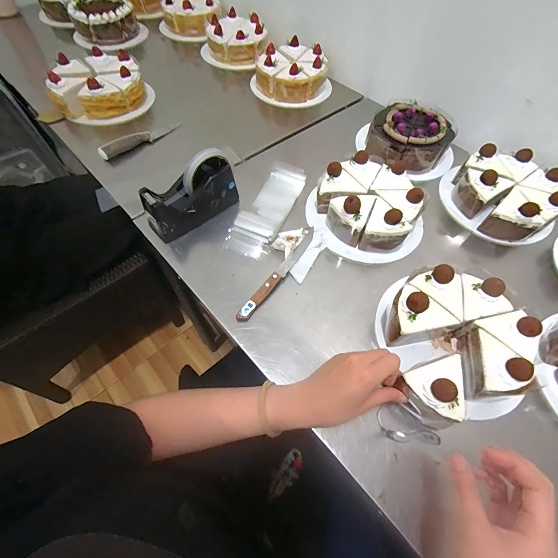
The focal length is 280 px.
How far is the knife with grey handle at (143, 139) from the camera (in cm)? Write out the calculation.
Edge pixels: (99, 155), (179, 124)
Real span ≈ 18.9 cm
Span in pixels = √((179 − 99)² + (155 − 124)²) = 86 px
Depth = focal length × real span / span in pixels = 280 × 18.9 / 86 = 61.5 cm
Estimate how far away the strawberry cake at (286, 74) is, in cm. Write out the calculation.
Edge pixels: (255, 69), (327, 69)
Real span ≈ 18.5 cm
Span in pixels = 327 − 255 = 72 px
Depth = focal length × real span / span in pixels = 280 × 18.5 / 72 = 71.9 cm
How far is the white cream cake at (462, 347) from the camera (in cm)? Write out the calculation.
Edge pixels: (375, 329), (543, 329)
Real span ≈ 22.1 cm
Span in pixels = 543 − 375 = 168 px
Depth = focal length × real span / span in pixels = 280 × 22.1 / 168 = 36.8 cm
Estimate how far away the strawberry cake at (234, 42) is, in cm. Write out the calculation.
Edge pixels: (201, 48), (265, 48)
Real span ≈ 18.3 cm
Span in pixels = 265 − 201 = 64 px
Depth = focal length × real span / span in pixels = 280 × 18.3 / 64 = 80.1 cm
